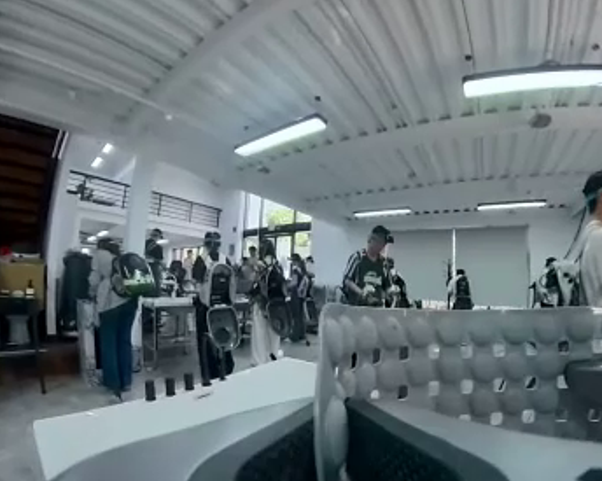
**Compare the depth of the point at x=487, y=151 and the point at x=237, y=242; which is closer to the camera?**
the point at x=487, y=151

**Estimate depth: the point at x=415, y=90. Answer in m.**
approximately 2.17m

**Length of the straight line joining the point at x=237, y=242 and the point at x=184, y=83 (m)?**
approximately 3.51m

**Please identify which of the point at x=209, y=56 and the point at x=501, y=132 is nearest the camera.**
the point at x=209, y=56

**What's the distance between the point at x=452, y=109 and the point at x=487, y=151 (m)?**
approximately 1.16m

